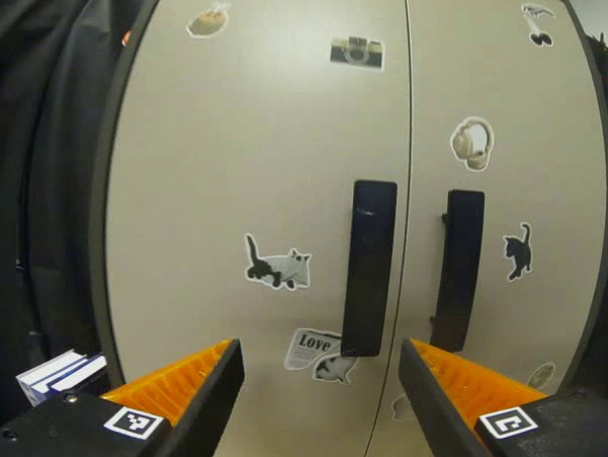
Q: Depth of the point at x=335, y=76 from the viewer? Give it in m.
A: 0.225
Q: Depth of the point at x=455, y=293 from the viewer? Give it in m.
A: 0.220
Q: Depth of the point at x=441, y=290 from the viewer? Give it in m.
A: 0.223
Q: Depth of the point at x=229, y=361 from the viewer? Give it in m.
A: 0.134
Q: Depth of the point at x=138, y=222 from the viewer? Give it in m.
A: 0.230
